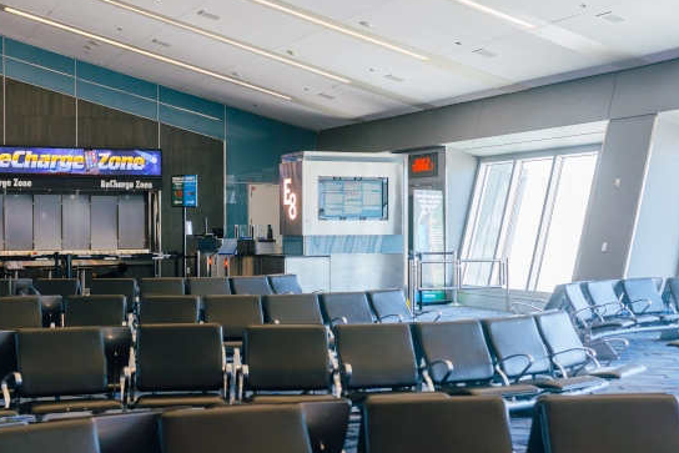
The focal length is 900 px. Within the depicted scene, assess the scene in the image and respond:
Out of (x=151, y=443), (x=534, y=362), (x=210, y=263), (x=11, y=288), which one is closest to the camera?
(x=151, y=443)

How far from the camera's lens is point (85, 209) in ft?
60.4

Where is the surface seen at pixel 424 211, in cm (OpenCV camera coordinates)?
(161, -28, 1700)

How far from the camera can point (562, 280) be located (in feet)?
51.8

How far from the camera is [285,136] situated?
69.7 feet

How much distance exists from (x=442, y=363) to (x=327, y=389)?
0.73 m

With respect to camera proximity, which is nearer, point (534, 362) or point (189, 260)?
point (534, 362)

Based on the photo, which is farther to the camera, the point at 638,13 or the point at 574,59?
the point at 574,59

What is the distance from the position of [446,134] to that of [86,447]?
1460 centimetres

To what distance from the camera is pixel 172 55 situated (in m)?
16.5

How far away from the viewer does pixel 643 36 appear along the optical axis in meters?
11.5

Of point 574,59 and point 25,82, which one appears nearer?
point 574,59

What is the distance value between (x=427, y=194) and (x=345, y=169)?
430 cm

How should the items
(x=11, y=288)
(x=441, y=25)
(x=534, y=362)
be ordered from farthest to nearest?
(x=441, y=25)
(x=11, y=288)
(x=534, y=362)

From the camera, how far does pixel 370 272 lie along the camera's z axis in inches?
529

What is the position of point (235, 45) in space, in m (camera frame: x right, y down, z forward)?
(-1.72, -2.98, 14.89)

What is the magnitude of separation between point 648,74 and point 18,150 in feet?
38.7

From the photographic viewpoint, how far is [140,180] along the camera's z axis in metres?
18.9

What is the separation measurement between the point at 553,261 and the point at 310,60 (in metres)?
5.55

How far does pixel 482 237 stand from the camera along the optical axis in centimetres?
1782

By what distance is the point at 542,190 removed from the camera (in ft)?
54.5

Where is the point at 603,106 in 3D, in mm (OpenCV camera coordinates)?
(3886, -1761, 13376)

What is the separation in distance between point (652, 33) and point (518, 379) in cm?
692
